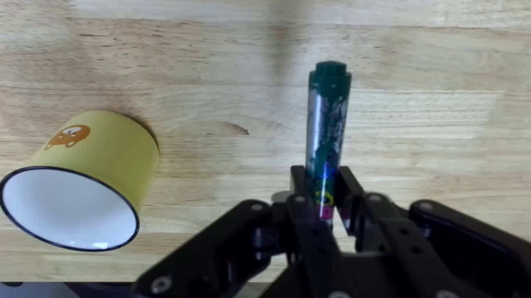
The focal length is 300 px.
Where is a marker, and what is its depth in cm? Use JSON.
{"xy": [329, 120], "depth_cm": 13.9}
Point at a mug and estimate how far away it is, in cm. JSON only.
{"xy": [111, 153], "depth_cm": 22.9}
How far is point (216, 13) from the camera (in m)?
0.220
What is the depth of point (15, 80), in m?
0.252
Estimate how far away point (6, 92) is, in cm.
25.9
